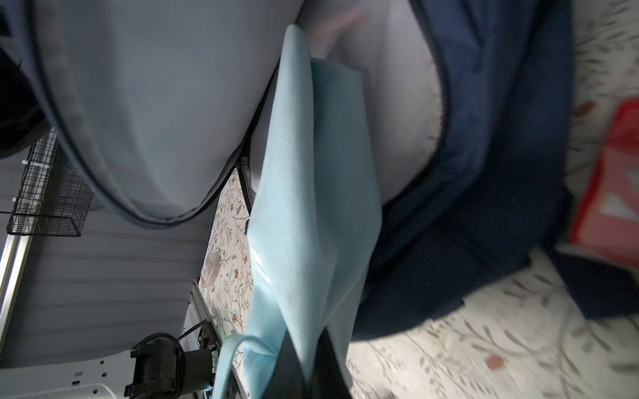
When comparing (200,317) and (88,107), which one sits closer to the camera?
(88,107)

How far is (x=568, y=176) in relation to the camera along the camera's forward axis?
0.411 feet

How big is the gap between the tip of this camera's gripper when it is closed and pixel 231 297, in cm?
42.4

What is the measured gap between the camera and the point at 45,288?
510 millimetres

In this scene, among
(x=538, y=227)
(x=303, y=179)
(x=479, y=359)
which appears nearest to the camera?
(x=303, y=179)

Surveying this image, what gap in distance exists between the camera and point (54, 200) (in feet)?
1.633

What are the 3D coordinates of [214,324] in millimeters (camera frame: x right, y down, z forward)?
(-210, 272, 501)

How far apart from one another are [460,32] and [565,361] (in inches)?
6.58

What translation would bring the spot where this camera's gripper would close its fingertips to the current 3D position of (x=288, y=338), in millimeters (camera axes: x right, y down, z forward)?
(-5, -7, -23)

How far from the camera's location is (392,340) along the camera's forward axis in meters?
0.190

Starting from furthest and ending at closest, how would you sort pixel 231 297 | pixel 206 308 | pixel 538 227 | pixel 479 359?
pixel 206 308 → pixel 231 297 → pixel 479 359 → pixel 538 227

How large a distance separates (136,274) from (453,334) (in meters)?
0.734

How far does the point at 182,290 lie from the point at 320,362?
0.761 metres

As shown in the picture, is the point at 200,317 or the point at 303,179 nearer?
the point at 303,179

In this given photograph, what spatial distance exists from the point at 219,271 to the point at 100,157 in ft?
1.535

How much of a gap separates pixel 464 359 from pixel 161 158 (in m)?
0.241

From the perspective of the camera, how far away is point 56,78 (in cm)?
10.2

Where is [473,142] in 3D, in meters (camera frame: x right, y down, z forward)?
(0.082, -0.024, 0.111)

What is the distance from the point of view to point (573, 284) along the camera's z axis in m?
0.119

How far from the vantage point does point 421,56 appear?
0.116 metres

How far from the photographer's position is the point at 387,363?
0.624 feet

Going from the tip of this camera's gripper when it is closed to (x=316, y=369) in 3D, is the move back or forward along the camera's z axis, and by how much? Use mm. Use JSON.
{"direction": "back", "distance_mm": 31}

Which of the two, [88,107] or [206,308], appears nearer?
[88,107]

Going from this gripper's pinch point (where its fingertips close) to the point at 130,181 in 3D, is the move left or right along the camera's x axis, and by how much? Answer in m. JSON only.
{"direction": "left", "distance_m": 0.115}

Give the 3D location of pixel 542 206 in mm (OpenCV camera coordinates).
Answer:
(119, 6, 113)

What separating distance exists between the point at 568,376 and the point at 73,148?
0.282 metres

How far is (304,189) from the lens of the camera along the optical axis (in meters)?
0.084
